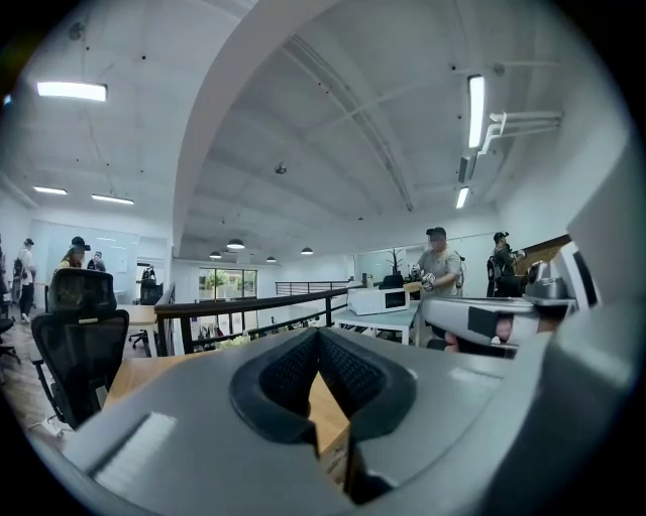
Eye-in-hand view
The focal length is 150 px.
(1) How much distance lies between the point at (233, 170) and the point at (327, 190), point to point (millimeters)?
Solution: 2594
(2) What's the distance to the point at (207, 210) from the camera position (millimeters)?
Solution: 4265
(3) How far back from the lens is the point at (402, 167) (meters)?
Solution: 2.880
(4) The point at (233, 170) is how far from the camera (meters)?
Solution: 3.068
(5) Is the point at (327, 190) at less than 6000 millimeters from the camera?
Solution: Yes.
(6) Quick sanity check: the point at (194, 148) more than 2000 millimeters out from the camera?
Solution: No.
